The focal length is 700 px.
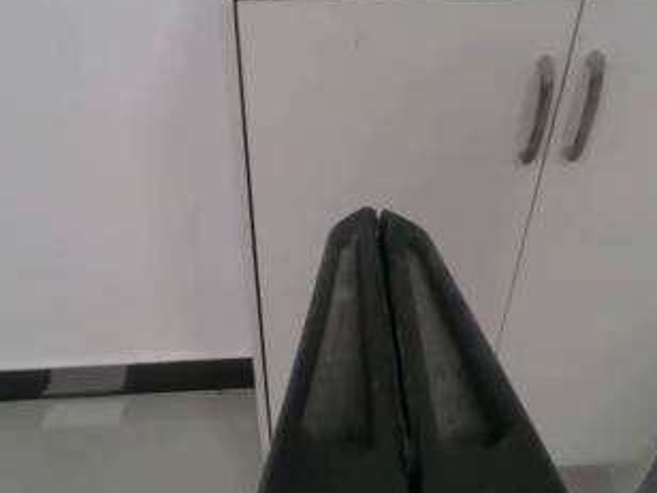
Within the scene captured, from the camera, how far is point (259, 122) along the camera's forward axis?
61.3 cm

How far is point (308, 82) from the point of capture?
1.946ft

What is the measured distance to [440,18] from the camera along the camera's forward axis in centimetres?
56.8

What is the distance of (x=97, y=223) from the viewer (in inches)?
40.53

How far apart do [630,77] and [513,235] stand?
191mm

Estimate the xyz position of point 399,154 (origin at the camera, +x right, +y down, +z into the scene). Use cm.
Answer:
(6.6, -8.5, 65.0)

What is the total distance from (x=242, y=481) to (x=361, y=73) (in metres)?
0.797

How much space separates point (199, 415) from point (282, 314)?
21.77 inches

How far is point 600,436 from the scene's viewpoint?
101.4cm

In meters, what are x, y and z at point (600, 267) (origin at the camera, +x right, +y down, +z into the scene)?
(0.304, 0.024, 0.780)

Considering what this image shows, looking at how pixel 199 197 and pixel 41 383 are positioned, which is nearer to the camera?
pixel 199 197

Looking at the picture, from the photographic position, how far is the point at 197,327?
1.200 m

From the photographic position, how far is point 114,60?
0.867m

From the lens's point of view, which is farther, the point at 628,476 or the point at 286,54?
the point at 628,476

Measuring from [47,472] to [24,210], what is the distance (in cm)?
46.2

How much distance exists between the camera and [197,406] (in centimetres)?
126.5

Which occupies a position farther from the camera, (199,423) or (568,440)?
(199,423)

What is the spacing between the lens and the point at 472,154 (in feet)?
2.162

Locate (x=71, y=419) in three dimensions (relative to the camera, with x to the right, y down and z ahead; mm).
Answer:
(-460, 309, 1232)

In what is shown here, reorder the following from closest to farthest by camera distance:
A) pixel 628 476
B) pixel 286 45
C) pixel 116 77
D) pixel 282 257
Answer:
pixel 286 45
pixel 282 257
pixel 116 77
pixel 628 476

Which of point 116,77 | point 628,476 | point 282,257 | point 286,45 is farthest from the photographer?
point 628,476

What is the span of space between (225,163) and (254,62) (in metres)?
0.391

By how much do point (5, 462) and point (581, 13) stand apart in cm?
111.1
